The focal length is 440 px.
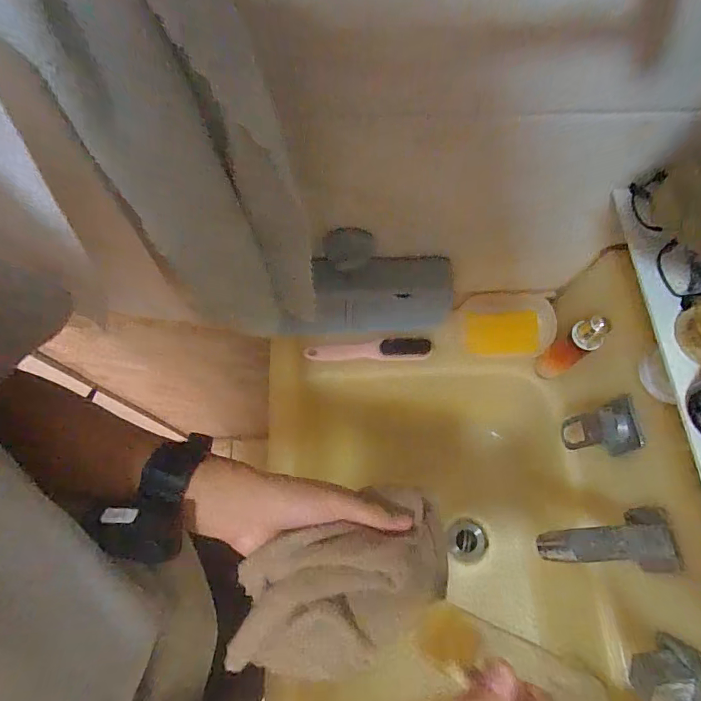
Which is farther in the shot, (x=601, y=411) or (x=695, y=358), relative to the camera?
(x=601, y=411)

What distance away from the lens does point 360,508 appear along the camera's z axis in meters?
0.348

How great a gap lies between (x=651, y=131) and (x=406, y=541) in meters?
0.395

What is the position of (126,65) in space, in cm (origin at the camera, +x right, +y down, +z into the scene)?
(-11.2, -14.3, 22.9)

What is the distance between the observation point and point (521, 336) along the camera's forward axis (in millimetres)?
637

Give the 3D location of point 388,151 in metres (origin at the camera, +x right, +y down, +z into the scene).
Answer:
(0.034, -0.177, 0.393)

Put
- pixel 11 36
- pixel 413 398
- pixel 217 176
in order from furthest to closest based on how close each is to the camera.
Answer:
pixel 413 398, pixel 217 176, pixel 11 36

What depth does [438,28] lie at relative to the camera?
0.905 feet

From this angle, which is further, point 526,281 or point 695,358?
point 526,281

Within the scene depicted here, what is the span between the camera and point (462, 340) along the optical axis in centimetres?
63.8

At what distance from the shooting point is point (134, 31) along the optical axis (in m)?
0.215

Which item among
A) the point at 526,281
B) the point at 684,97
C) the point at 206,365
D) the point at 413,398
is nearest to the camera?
the point at 684,97

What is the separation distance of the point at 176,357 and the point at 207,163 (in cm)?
57.5

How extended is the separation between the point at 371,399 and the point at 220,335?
10.64 inches

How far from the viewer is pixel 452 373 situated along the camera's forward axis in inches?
25.53

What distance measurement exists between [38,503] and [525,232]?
1.613 ft

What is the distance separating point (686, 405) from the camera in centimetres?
35.8

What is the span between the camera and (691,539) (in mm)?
493

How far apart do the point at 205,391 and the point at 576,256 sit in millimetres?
728

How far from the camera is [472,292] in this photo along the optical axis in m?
0.611

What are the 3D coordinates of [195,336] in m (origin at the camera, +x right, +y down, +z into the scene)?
(-0.250, -0.023, 0.734)

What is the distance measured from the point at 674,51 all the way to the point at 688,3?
0.036 m

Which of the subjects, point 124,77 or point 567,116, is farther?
point 567,116
